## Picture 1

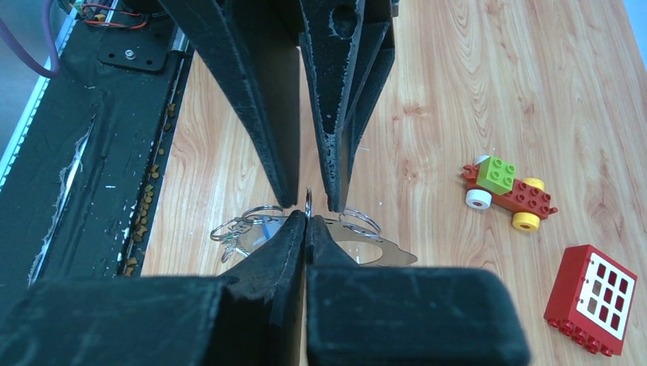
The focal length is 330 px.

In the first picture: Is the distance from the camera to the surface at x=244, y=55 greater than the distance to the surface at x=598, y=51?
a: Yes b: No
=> b
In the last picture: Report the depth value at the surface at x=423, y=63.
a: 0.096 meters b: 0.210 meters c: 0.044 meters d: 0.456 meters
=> d
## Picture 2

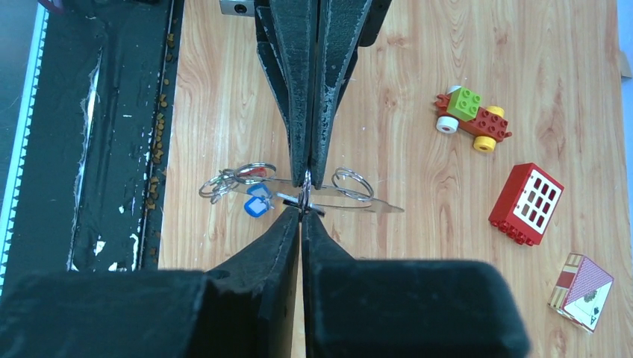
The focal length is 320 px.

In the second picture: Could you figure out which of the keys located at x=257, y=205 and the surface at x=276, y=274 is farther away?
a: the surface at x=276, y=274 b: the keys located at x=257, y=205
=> b
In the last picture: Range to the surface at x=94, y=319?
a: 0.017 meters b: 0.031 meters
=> b
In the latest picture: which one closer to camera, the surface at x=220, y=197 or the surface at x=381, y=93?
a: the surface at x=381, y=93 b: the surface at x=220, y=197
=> b
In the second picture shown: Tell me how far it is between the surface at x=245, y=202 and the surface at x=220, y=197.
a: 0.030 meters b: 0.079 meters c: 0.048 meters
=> a
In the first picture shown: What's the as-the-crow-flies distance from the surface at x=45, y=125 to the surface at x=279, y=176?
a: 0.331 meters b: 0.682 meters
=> a
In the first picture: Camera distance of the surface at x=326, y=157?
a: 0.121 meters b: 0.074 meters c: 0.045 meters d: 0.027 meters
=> a
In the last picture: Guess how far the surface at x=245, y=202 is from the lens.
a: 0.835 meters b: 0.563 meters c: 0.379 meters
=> c
